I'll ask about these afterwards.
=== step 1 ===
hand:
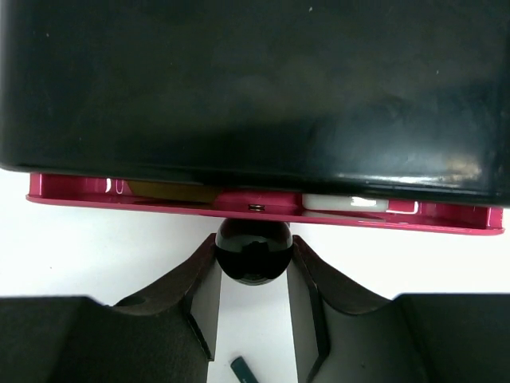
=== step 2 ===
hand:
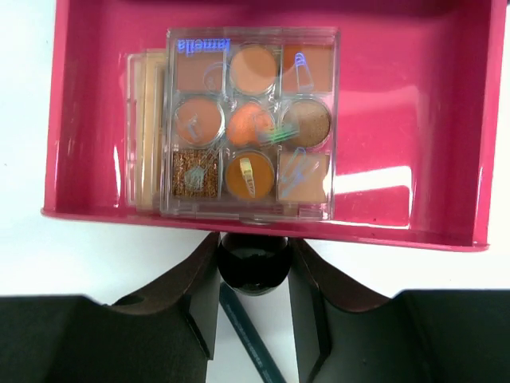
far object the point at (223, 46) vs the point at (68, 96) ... point at (68, 96)
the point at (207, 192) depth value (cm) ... 11.7
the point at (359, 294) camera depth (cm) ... 7.8
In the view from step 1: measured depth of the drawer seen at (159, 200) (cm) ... 11.8
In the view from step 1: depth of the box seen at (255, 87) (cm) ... 9.0
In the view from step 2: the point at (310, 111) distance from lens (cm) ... 11.7
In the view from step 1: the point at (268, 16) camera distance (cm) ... 9.0
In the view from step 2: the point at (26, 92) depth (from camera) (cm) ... 24.0
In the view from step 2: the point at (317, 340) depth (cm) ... 7.9
